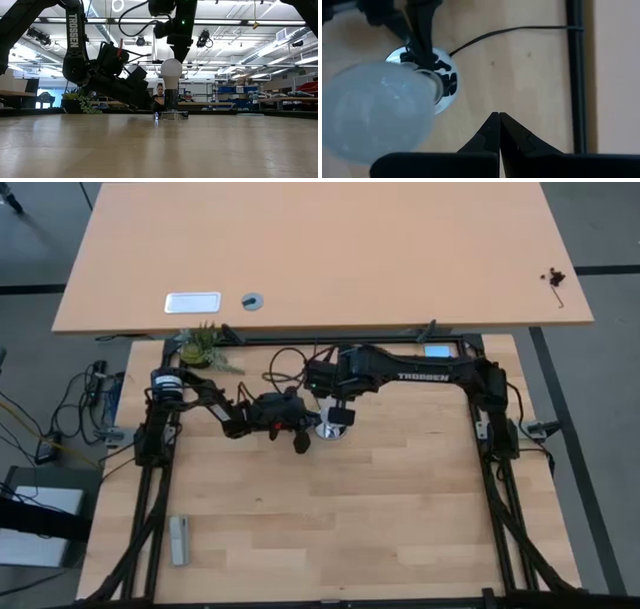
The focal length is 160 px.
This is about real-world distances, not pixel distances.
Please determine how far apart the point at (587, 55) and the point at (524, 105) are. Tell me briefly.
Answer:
Just about 16.4 cm.
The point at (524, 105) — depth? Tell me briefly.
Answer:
Approximately 29.7 cm.
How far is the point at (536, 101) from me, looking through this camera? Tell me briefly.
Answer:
Maybe 30.6 cm.
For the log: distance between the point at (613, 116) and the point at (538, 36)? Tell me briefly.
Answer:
I'd say 26.8 cm.
